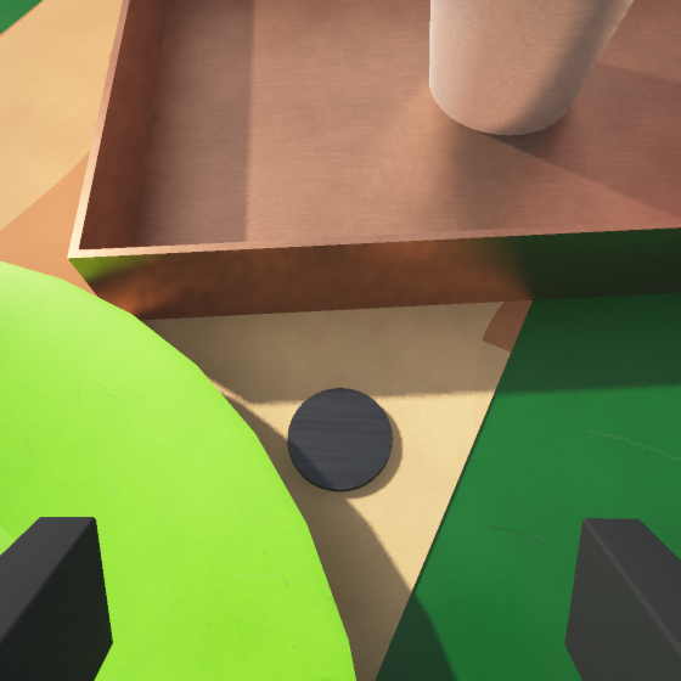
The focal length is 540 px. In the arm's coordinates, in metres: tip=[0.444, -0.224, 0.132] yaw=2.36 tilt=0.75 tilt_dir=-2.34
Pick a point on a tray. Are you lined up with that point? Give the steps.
Tray: pixel (365, 161)
Spot straight below the gripper: (341, 593)
Error right in the picture: about 0.007 m
Error up in the picture: about 0.119 m
Picture right, in the arm's axes = (cos(yaw), sin(yaw)) = (cos(2.36), sin(2.36)) = (-0.710, 0.704)
Picture up, in the arm's axes = (-sin(yaw), cos(yaw)) = (-0.704, -0.710)
Move = error right * picture right + error up * picture up = 0.007 * (-0.710, 0.704) + 0.119 * (-0.704, -0.710) = (-0.089, -0.080) m
Target = tip + move = (0.444, -0.224) + (-0.089, -0.080) = (0.355, -0.304) m
Distance to move = sqrt((-0.089)^2 + (-0.080)^2) = 0.120 m
Lined up (within 0.02 m)? 0.120 >= 0.02, so no
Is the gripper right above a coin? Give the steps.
Coin: pixel (339, 439)
Spot straight below the gripper: (341, 593)
Error right in the picture: about -0.001 m
Error up in the picture: about 0.033 m
Picture right, in the arm's axes = (cos(yaw), sin(yaw)) = (cos(2.36), sin(2.36)) = (-0.710, 0.704)
Picture up, in the arm's axes = (-sin(yaw), cos(yaw)) = (-0.704, -0.710)
Move = error right * picture right + error up * picture up = -0.001 * (-0.710, 0.704) + 0.033 * (-0.704, -0.710) = (-0.023, -0.024) m
Target = tip + move = (0.444, -0.224) + (-0.023, -0.024) = (0.421, -0.248) m
Distance to move = sqrt((-0.023)^2 + (-0.024)^2) = 0.033 m
Lined up (within 0.02 m)? 0.033 >= 0.02, so no
